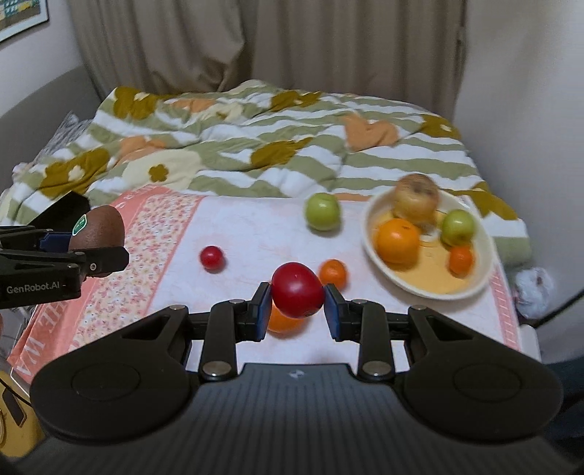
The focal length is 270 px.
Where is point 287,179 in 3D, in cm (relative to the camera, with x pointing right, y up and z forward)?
(-2.2, 12.1, 69.3)

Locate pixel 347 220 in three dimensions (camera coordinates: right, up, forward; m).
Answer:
(0.075, 0.010, 0.396)

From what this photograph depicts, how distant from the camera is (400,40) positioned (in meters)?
1.066

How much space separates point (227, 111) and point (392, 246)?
0.991m

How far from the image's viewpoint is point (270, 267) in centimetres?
34.3

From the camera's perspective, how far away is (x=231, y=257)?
356mm

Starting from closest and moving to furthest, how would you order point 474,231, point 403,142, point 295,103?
point 474,231 < point 403,142 < point 295,103

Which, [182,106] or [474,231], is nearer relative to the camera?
[474,231]

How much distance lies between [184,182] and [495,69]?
1235mm

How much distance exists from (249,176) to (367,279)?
551mm

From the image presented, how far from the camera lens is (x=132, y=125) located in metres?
0.941

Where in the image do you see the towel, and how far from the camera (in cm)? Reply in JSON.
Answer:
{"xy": [256, 234], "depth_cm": 38.2}

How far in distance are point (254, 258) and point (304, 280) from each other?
227 mm

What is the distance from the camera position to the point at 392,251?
0.311 meters

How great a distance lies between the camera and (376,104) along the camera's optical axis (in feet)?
3.739

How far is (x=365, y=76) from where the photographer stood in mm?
1252

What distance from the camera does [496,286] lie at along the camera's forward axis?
0.968ft

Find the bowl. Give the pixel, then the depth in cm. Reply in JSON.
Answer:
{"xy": [482, 270], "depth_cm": 30.0}

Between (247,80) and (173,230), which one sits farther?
(247,80)

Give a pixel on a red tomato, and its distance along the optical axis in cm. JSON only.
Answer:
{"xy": [298, 294], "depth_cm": 13.1}
